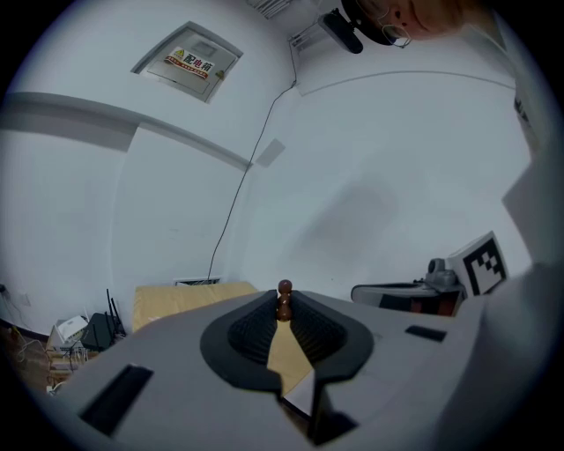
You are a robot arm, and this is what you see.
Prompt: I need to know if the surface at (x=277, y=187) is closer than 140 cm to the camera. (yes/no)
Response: yes

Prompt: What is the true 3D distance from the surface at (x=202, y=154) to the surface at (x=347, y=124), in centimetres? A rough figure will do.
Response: 76

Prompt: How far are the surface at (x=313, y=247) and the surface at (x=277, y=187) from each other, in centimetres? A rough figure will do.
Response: 42

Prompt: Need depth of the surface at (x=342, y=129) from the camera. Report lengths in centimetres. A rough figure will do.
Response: 55

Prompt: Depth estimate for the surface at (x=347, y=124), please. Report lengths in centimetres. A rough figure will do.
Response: 53

